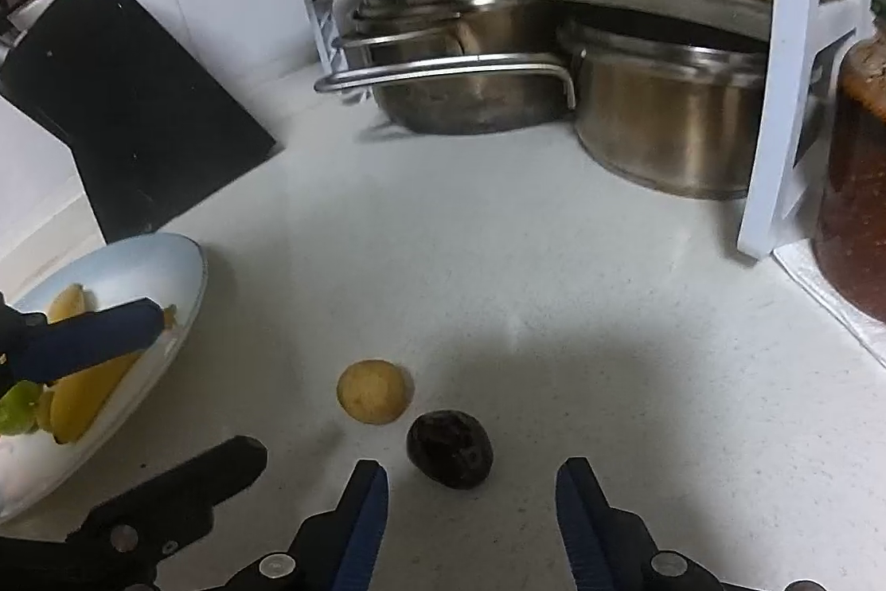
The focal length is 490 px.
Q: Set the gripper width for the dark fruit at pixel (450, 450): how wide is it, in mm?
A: To fit around the dark fruit at pixel (450, 450), the fingers should spread 30 millimetres.
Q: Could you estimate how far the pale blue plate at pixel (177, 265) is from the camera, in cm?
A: The pale blue plate at pixel (177, 265) lies at roughly 26.5 centimetres from the camera.
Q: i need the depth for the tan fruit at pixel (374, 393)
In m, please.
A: Along the camera's viewing axis, the tan fruit at pixel (374, 393) is 0.179 metres out.
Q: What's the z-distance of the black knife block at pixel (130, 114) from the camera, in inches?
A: The range from the camera to the black knife block at pixel (130, 114) is 10.7 inches.
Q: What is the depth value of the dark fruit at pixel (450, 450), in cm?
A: In camera coordinates, the dark fruit at pixel (450, 450) has a depth of 15.7 centimetres.
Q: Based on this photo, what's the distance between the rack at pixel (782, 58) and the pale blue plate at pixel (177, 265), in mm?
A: Measured in 3D, the distance from the rack at pixel (782, 58) to the pale blue plate at pixel (177, 265) is 328 millimetres.
